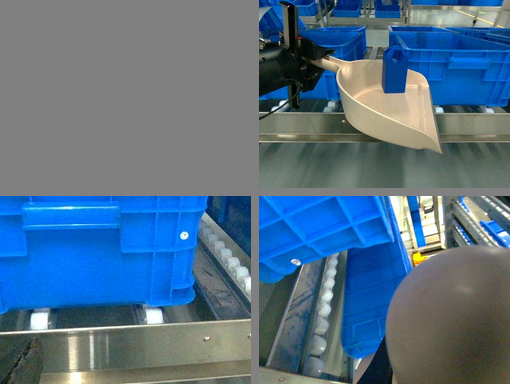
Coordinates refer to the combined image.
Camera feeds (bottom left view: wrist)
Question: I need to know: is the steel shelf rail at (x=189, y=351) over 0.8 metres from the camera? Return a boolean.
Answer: false

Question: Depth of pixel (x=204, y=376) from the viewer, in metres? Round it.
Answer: 0.45 metres

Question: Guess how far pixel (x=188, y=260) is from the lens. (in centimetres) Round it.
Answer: 41 centimetres

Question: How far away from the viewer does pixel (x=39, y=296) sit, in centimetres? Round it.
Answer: 41 centimetres

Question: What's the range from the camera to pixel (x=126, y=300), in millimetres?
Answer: 429 millimetres

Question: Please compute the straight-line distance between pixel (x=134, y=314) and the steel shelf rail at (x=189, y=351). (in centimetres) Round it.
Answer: 9 centimetres

